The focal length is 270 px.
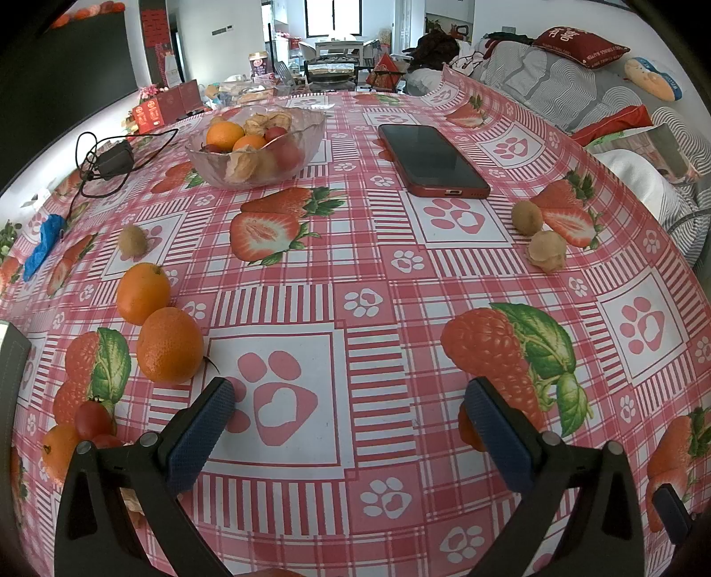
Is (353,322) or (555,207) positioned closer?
(353,322)

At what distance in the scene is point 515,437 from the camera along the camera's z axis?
0.210 ft

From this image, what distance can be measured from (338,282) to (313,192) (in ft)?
0.305

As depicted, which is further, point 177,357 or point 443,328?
point 443,328

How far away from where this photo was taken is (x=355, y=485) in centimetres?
8.9

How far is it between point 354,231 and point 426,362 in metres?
0.095

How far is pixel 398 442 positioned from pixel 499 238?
0.503 feet

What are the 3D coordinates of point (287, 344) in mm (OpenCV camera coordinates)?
(-29, 20, 126)

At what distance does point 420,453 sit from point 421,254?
0.369 feet

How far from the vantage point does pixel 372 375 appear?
0.384ft

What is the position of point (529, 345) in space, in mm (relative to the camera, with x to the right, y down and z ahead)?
(96, 23, 122)

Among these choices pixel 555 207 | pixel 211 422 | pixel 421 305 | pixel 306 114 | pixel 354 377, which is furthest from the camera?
pixel 306 114

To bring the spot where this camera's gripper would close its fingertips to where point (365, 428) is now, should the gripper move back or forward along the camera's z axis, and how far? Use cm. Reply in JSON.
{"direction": "back", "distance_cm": 2.7}

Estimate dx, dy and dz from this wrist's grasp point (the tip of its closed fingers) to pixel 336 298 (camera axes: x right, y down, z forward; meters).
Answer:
(-0.006, -0.037, 0.011)

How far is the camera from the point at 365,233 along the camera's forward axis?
6.74 inches

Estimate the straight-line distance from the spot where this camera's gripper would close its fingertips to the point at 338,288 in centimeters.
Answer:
4.5

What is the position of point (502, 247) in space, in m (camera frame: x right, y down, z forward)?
(0.107, -0.039, 0.165)

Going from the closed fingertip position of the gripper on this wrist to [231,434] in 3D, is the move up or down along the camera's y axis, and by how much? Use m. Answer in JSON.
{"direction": "down", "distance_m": 0.022}

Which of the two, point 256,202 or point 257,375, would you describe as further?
point 256,202

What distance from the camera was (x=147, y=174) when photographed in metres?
0.263

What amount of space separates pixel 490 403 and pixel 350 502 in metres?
0.065

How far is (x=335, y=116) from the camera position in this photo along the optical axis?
1.080 feet

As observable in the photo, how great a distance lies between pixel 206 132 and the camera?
0.651 ft

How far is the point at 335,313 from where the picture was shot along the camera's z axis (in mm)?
136

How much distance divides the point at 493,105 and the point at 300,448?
0.437 metres

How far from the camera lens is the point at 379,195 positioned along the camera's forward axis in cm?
19.7

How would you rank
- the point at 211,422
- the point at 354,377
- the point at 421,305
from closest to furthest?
1. the point at 211,422
2. the point at 354,377
3. the point at 421,305
